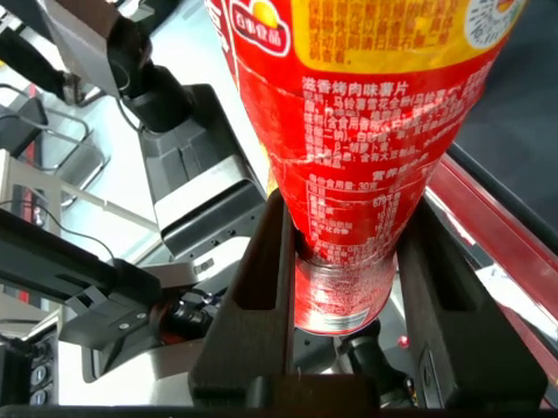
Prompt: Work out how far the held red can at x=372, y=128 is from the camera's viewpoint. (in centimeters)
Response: About 5.8 centimetres

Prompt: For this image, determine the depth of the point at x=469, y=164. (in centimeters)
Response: About 25.7 centimetres

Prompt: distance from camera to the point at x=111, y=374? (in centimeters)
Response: About 40.3 centimetres

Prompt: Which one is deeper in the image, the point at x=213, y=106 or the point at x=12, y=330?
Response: The point at x=213, y=106

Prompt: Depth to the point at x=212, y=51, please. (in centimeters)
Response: About 235.4 centimetres

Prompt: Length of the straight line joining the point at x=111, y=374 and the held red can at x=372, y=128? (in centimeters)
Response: About 43.3 centimetres

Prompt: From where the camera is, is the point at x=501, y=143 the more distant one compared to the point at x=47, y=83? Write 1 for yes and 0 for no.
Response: 0

